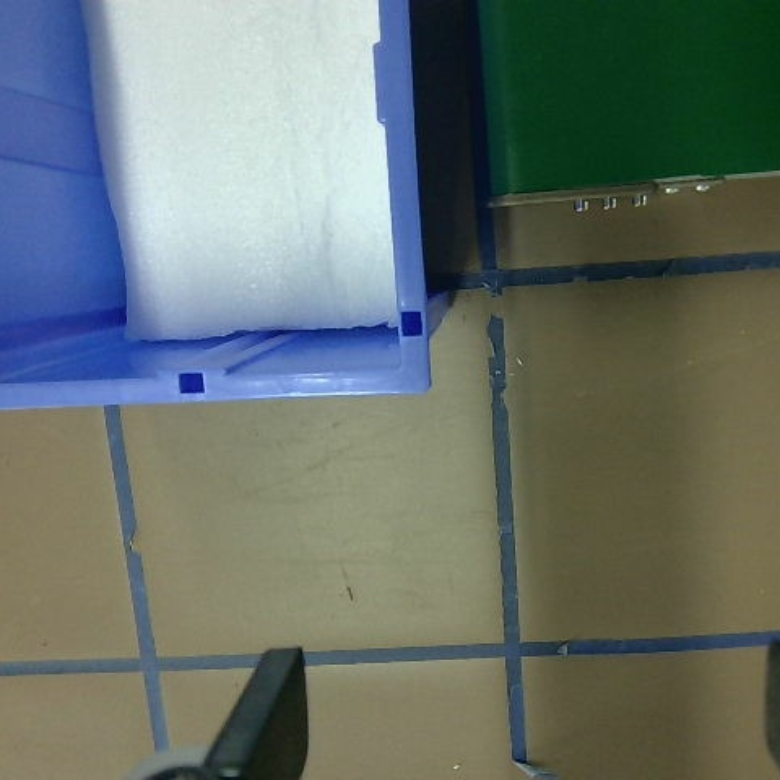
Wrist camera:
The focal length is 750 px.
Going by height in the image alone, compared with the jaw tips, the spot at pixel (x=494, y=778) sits lower.
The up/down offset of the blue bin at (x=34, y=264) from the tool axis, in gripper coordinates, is 10 cm up.
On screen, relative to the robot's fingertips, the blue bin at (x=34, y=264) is higher.
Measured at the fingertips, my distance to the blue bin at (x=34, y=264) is 32 cm.
